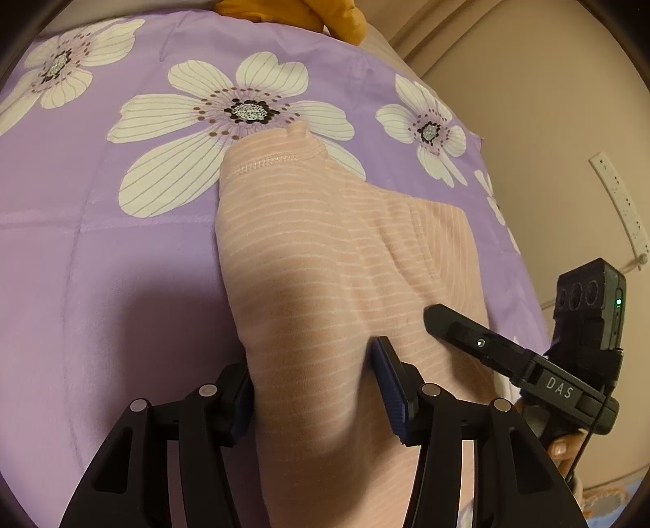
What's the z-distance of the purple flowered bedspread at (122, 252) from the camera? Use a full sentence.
From the viewpoint of this photo, the purple flowered bedspread at (122, 252) is 0.09 meters away.
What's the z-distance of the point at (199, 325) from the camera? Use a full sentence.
From the viewpoint of this photo, the point at (199, 325) is 0.10 meters away.
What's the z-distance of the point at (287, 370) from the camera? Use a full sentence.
From the viewpoint of this photo, the point at (287, 370) is 0.08 meters away.
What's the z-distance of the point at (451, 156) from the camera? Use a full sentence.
From the viewpoint of this photo, the point at (451, 156) is 0.41 meters away.
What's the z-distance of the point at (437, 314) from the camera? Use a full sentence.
From the viewpoint of this photo, the point at (437, 314) is 0.13 meters away.
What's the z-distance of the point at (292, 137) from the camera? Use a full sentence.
From the viewpoint of this photo, the point at (292, 137) is 0.12 meters away.
